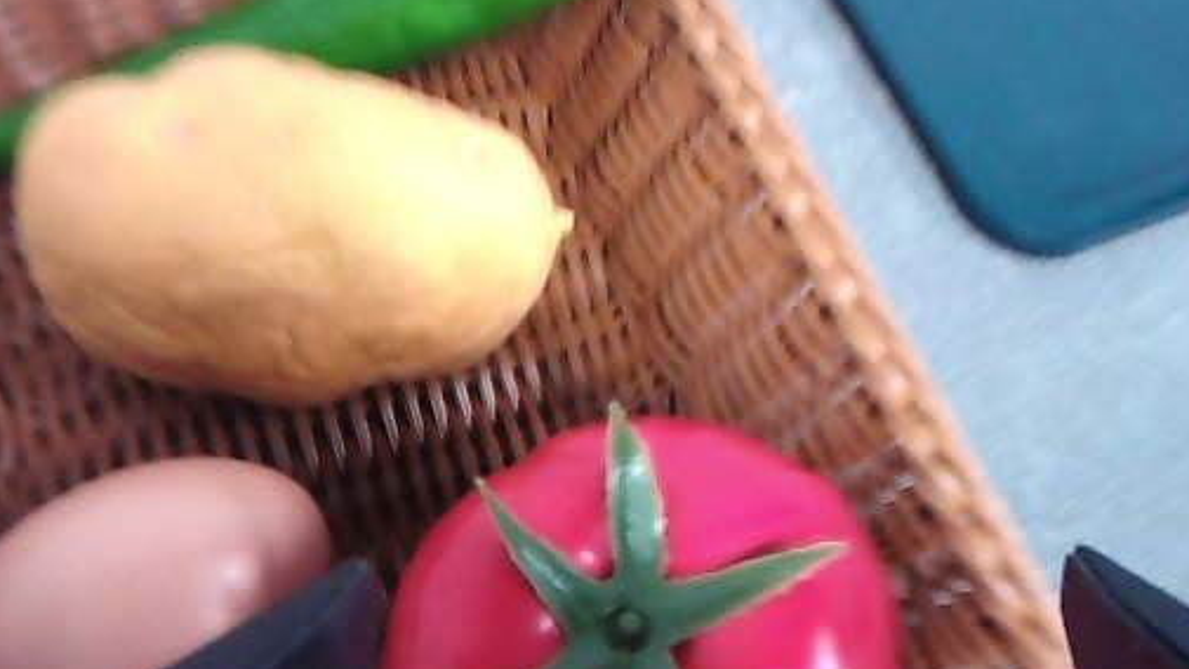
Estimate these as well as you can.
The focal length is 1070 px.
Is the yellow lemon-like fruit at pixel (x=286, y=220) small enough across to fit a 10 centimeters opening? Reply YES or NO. YES.
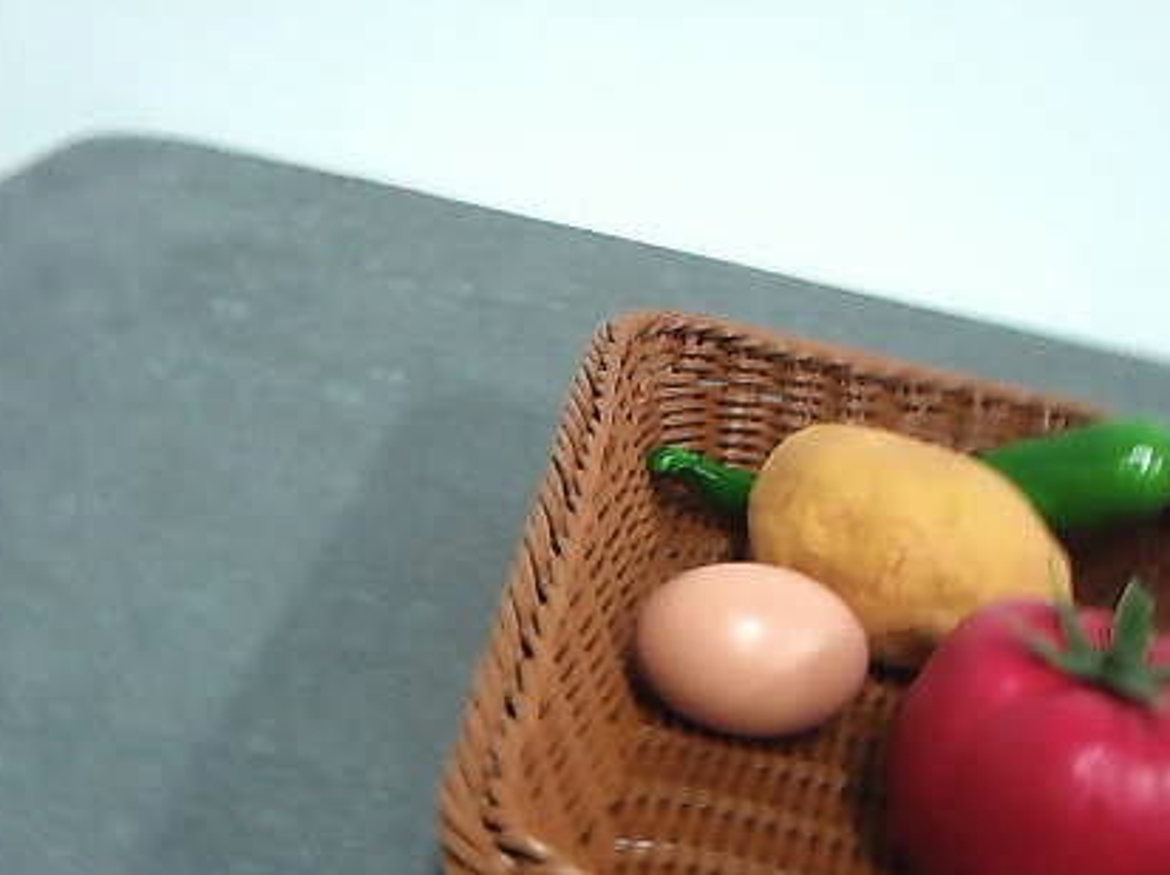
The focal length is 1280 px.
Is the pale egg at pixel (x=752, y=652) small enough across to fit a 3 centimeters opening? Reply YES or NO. NO.
